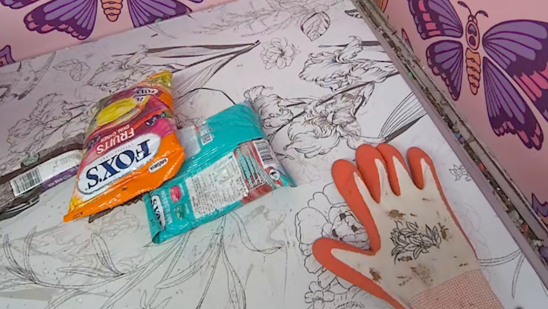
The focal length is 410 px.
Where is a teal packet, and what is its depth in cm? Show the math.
Location: (232, 171)
Edge pixels: (147, 195), (269, 143)
Span in the image = √((269 − 147)² + (195 − 143)²) = 133 px
True span ≈ 13.7 cm
Depth = focal length × true span ÷ span in the image = 410 × 13.7 ÷ 133 = 42.2 cm
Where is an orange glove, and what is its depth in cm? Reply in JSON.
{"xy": [418, 267], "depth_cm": 35.6}
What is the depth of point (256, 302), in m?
0.37
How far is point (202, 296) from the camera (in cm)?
37.9
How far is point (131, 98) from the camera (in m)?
0.49
